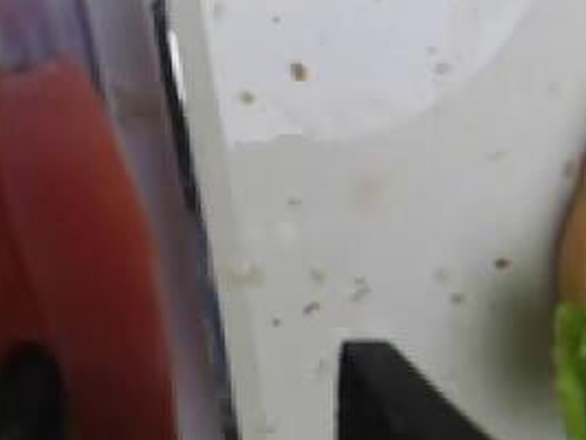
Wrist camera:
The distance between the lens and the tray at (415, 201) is 0.19 m.
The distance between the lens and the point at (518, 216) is 0.19 m.
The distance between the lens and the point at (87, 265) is 0.11 m.
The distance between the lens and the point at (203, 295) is 0.18 m.
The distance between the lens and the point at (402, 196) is 0.19 m.
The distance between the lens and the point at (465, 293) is 0.20 m.
